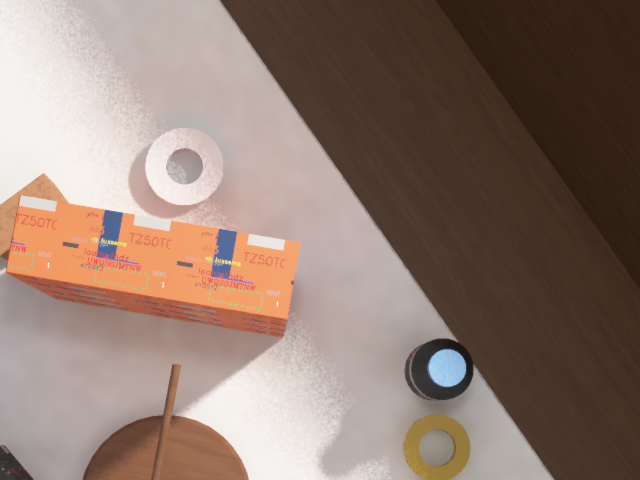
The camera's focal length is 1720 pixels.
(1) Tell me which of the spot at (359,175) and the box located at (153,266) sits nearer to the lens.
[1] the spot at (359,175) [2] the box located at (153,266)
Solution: [2]
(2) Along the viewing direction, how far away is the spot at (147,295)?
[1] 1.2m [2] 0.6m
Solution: [1]
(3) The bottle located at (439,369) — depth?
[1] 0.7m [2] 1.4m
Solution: [2]
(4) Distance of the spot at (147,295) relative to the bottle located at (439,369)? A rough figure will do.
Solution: 0.3m
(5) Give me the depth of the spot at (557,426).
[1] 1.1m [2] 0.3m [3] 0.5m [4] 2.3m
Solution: [4]
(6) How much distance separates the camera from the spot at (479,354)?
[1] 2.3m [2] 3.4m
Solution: [1]
